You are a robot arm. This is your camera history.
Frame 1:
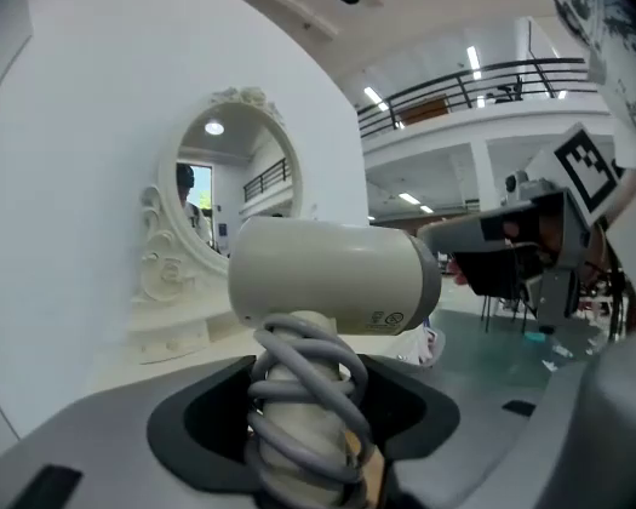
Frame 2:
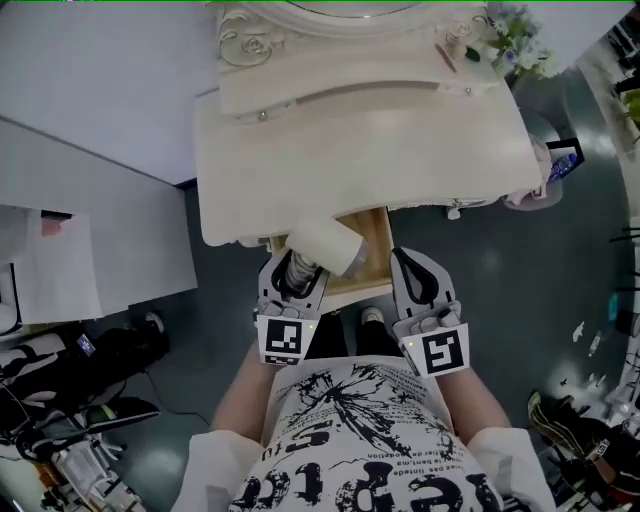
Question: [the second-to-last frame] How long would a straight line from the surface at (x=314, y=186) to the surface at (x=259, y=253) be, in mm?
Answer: Roughly 783 millimeters.

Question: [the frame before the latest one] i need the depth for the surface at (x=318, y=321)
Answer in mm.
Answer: It's 82 millimeters away.

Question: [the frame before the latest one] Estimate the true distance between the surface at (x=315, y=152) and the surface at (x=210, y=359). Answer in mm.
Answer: Around 917 millimeters, point to point.

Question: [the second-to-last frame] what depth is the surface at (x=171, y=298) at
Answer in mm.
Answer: The depth is 393 millimeters.

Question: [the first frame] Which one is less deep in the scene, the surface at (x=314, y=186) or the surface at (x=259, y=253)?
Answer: Should be the surface at (x=259, y=253).

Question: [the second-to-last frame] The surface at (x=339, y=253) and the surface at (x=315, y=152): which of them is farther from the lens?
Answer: The surface at (x=315, y=152), it's more distant.

